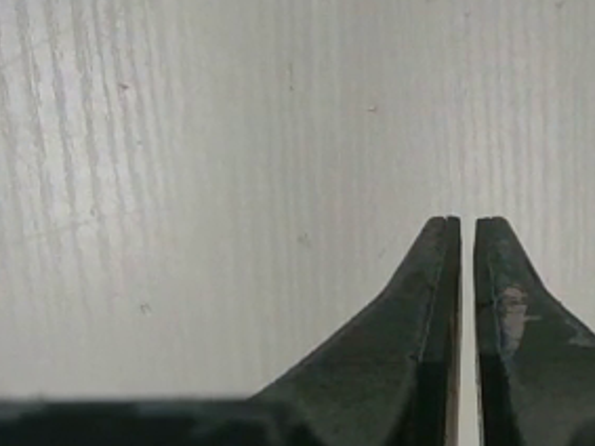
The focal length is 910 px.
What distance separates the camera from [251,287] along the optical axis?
0.798 feet

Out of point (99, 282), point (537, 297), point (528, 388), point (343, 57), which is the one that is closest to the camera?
point (528, 388)

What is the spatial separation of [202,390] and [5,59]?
0.321 feet

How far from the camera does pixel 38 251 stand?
237 millimetres

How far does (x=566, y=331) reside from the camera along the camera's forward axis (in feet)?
0.30

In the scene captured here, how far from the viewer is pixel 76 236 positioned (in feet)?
0.78

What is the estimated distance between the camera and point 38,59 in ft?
0.72

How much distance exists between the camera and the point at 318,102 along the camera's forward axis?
224mm

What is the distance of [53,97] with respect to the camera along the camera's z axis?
22.2 centimetres

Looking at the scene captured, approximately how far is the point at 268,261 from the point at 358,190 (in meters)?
0.03

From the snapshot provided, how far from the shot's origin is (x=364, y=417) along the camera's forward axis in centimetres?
7.4

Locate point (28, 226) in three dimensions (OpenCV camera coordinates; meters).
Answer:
(-0.063, 0.000, 0.235)

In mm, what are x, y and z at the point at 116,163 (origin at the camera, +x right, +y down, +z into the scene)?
(-42, -15, 229)

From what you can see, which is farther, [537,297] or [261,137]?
[261,137]

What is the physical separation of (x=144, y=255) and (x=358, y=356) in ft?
0.51

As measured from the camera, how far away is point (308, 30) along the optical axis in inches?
8.54

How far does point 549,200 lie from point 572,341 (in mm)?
153

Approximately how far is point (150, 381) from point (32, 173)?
0.06 m

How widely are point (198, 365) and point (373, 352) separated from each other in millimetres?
166

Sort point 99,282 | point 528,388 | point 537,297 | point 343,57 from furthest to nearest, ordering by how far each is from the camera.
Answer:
point 99,282, point 343,57, point 537,297, point 528,388

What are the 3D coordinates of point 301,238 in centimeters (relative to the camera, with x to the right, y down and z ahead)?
(0.2, 0.4, 23.8)

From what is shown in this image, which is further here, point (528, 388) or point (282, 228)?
point (282, 228)

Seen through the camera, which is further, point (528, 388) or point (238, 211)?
point (238, 211)
